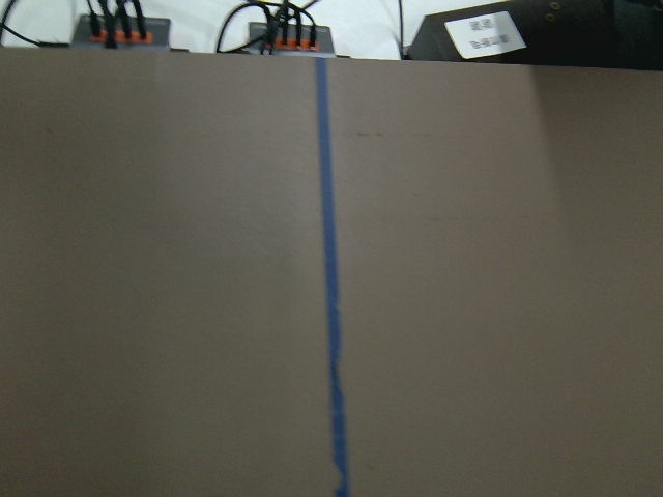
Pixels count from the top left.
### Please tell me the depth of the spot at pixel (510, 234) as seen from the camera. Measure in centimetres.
~40.3 centimetres

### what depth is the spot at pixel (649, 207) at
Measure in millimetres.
~432 millimetres

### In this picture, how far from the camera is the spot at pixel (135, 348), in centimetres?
~33.1 centimetres

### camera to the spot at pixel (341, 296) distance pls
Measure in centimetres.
~36.4 centimetres

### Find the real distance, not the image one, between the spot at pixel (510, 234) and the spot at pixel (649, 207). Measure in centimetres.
~14.2 centimetres

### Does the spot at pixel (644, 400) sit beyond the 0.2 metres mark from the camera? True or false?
True

